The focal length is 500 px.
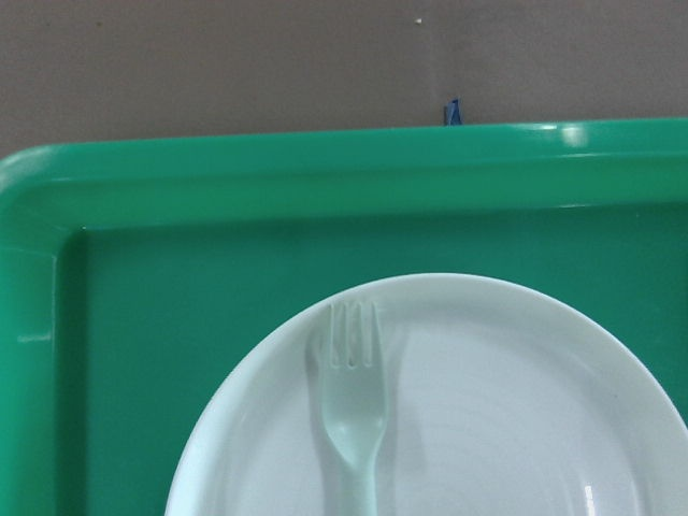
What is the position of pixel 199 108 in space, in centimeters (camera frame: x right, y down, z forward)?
(-5.9, -6.3, 20.5)

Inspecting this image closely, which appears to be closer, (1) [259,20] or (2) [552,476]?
(2) [552,476]

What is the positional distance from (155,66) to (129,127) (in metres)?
0.028

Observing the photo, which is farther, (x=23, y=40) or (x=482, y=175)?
(x=23, y=40)

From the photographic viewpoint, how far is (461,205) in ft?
0.647

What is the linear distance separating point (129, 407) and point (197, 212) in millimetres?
78

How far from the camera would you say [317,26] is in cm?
21.0

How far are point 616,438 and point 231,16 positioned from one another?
0.226 meters

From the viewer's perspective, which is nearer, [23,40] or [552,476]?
[552,476]

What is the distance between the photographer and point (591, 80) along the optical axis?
0.211 metres

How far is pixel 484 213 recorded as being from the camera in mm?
201

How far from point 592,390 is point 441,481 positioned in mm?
66

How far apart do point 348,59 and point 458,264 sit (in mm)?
97

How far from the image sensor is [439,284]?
17.9 centimetres

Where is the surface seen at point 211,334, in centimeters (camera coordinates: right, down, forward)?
(-5.1, 2.9, 19.2)

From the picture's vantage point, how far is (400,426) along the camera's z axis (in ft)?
0.602

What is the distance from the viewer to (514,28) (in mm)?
212

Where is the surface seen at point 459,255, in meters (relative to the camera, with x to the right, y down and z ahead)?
(0.046, -0.002, 0.198)

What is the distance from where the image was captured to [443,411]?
18.6cm

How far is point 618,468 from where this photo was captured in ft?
0.603

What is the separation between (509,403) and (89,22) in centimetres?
22.9
